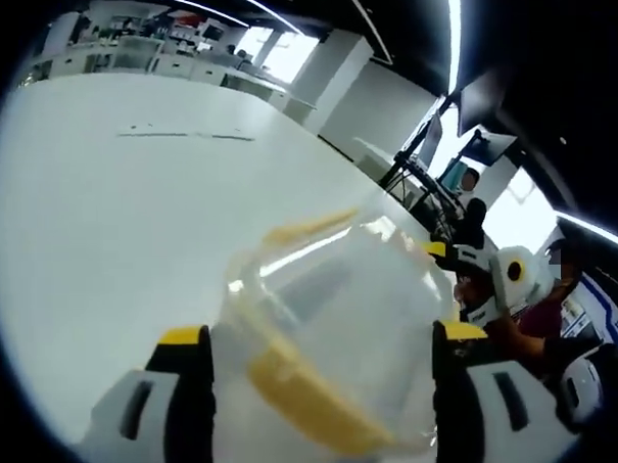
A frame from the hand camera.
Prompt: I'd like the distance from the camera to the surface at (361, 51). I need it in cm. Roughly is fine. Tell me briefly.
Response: 320 centimeters, roughly.

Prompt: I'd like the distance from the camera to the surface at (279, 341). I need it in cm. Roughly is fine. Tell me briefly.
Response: 14 centimeters, roughly.

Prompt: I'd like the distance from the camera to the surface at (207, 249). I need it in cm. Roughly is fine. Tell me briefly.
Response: 17 centimeters, roughly.

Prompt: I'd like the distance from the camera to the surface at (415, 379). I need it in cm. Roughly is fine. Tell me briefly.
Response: 16 centimeters, roughly.

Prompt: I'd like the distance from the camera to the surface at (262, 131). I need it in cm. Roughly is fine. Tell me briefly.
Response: 51 centimeters, roughly.

